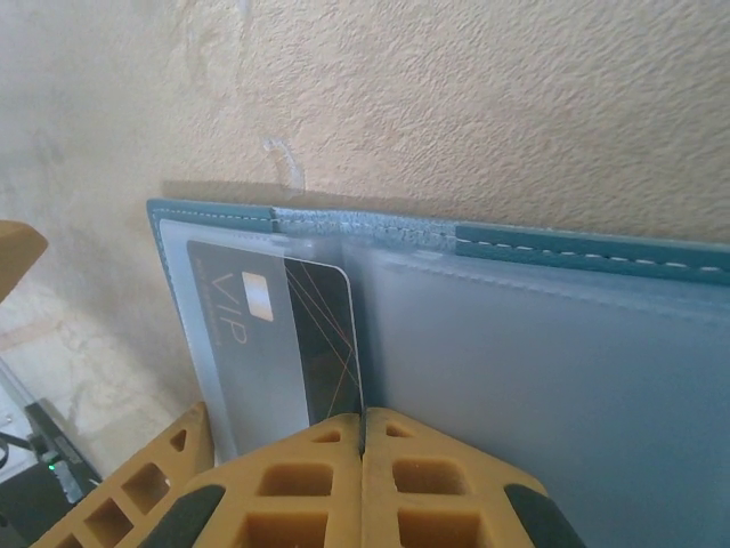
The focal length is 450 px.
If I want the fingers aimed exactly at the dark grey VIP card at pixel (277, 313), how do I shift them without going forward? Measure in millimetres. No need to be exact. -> 20 mm left, 19 mm up
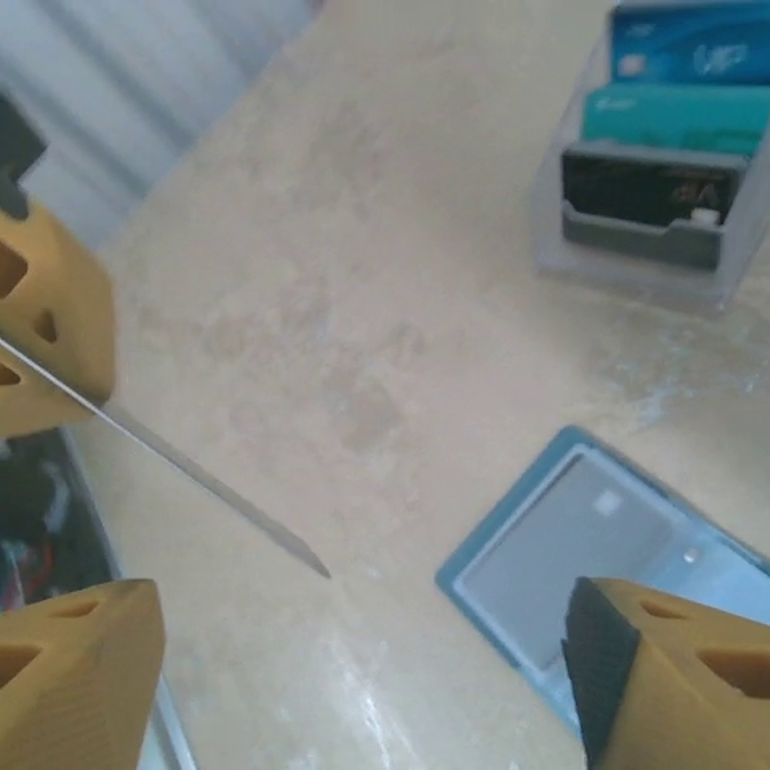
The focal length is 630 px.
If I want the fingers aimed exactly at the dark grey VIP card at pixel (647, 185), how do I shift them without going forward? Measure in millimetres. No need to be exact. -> 134 mm right, 20 mm up
